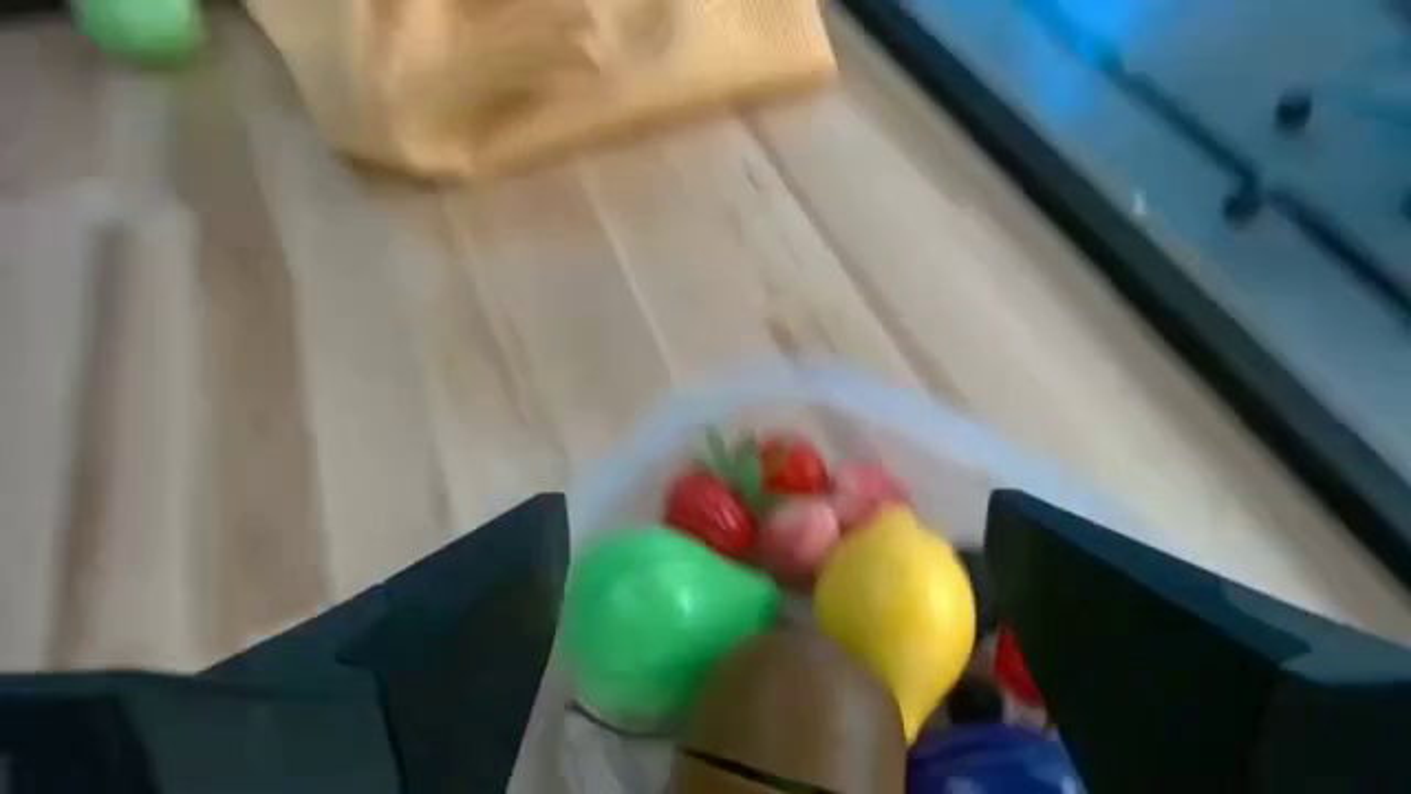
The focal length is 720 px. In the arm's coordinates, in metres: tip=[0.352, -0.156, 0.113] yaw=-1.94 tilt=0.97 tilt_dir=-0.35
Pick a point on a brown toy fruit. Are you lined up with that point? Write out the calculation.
Brown toy fruit: at (796, 715)
Going straight down, the gripper lands at: (776, 646)
Gap right in the image ~ 0.003 m
Gap up in the image ~ -0.015 m
Image right, in the arm's axes = (cos(yaw), sin(yaw)) = (cos(-1.94), sin(-1.94)) = (-0.361, -0.933)
Image up, in the arm's axes = (-sin(yaw), cos(yaw)) = (0.933, -0.361)
Move = gap right * image right + gap up * image up = 0.003 * (-0.361, -0.933) + (-0.015) * (0.933, -0.361) = (-0.015, 0.003) m
Goal = tip + move = (0.352, -0.156) + (-0.015, 0.003) = (0.337, -0.153) m
Distance to move = sqrt((-0.015)**2 + 0.003**2) = 0.015 m
Lined up (within 0.02 m)? 0.015 < 0.02, so yes
